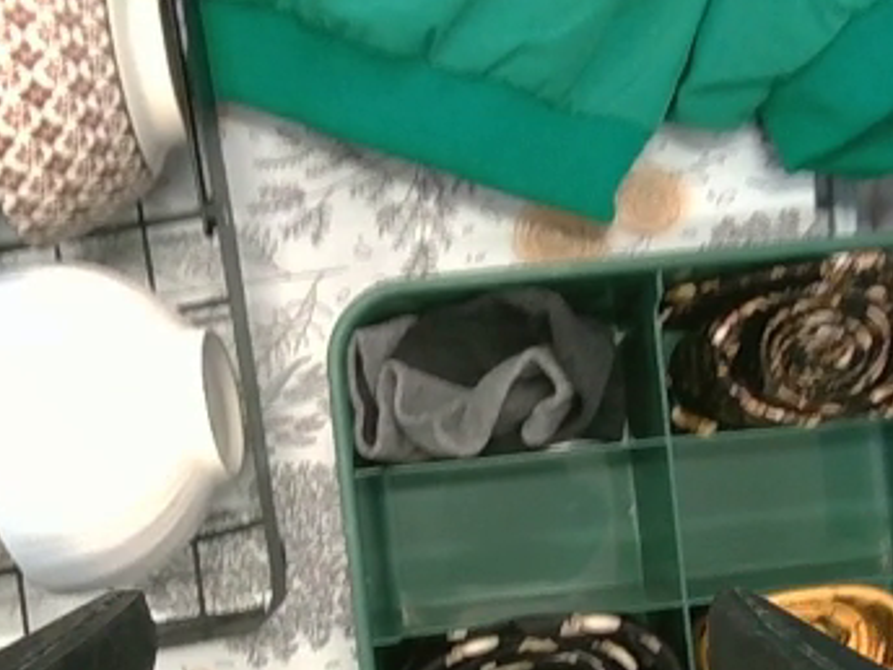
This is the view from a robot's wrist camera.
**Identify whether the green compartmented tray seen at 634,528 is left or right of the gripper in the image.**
right

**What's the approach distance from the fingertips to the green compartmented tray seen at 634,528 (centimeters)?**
18.3 centimeters

